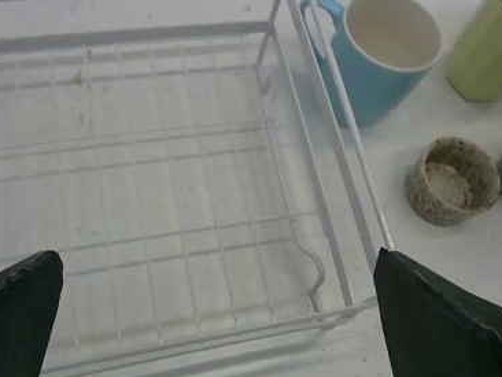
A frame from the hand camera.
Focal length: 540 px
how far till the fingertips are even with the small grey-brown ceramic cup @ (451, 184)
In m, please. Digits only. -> 0.249
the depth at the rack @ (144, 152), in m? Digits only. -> 0.450
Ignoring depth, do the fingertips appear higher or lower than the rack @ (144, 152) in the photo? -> lower
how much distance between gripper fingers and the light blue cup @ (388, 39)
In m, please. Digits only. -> 0.366
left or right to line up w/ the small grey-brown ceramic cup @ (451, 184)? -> right
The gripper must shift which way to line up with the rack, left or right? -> left
